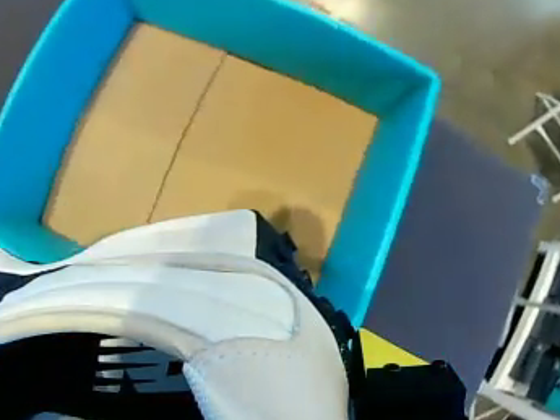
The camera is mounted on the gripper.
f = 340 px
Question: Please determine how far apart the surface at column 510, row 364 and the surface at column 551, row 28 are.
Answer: 202.4cm

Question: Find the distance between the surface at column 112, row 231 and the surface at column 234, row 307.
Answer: 34.4cm

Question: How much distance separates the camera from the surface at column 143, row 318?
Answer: 7.9cm

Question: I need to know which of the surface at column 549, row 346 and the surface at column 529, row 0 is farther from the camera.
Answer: the surface at column 529, row 0

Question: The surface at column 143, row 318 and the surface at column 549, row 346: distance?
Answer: 155.8cm

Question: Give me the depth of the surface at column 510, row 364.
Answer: 115.2cm

